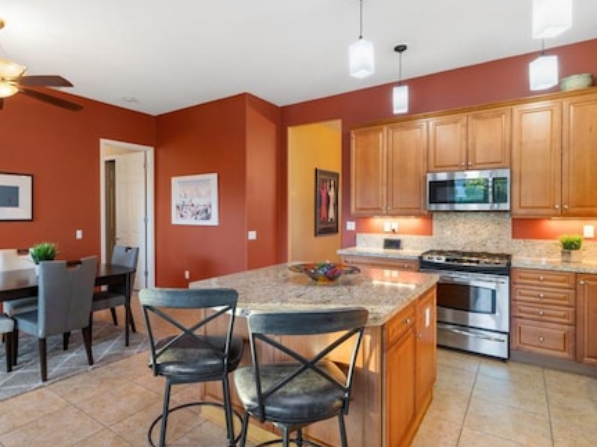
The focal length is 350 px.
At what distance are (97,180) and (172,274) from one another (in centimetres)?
174

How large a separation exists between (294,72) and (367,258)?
2202mm

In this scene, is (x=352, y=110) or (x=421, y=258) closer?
(x=421, y=258)

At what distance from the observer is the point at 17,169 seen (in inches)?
152

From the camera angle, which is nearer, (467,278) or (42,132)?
(467,278)

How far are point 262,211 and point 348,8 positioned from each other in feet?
9.01

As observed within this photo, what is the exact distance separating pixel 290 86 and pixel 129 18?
6.75ft

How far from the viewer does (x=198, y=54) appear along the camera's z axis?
11.2ft

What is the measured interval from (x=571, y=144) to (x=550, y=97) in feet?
1.47

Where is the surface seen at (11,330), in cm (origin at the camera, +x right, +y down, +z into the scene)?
(-232, 86, 267)

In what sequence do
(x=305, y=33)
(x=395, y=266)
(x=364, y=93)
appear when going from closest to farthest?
1. (x=305, y=33)
2. (x=395, y=266)
3. (x=364, y=93)

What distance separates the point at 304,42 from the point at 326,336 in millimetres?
2647

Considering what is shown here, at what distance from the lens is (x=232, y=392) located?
2139 mm

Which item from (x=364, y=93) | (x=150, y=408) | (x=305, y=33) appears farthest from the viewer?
(x=364, y=93)

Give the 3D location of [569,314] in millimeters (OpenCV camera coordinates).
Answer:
(2181, 738, 3126)

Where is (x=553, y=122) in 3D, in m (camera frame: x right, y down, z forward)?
(2.20, -0.89, 3.29)

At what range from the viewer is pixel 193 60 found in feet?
11.5

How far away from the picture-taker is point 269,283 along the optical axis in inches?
85.2

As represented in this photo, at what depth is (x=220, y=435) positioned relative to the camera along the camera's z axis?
6.92ft

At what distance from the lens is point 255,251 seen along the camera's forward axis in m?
4.76

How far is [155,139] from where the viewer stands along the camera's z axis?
5.45 meters

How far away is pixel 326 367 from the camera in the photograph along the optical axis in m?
1.63
